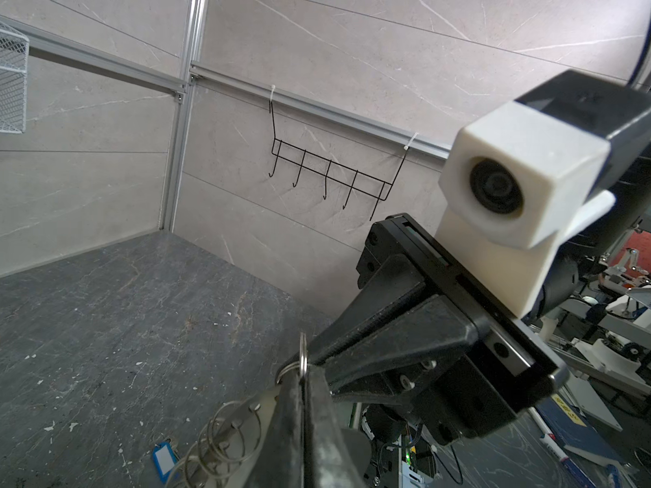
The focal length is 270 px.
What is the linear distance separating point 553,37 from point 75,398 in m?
1.021

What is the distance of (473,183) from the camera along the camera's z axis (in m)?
0.093

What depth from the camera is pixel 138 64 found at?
0.604 m

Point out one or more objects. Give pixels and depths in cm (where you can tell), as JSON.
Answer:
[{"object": "blue tag", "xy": [164, 458], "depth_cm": 35.4}, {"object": "keyring", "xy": [302, 355]}]

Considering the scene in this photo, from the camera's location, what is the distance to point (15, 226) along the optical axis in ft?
1.642

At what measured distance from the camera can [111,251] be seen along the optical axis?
666mm

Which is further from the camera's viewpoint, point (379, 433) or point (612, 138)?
point (379, 433)

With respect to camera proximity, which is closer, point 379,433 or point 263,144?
point 379,433

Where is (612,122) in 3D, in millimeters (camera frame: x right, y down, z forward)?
(74, -29, 75)

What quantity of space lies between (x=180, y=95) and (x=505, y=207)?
0.910 meters

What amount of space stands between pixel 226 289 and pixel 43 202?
1.395 feet

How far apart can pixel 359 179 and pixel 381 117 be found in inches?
5.84

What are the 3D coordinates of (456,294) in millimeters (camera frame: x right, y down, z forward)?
(57, 20, 127)

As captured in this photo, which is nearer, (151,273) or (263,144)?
(151,273)

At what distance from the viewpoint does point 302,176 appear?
2.492ft

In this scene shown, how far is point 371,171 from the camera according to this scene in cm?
71.0

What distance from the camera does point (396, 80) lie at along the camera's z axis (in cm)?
64.5

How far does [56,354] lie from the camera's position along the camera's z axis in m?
0.411
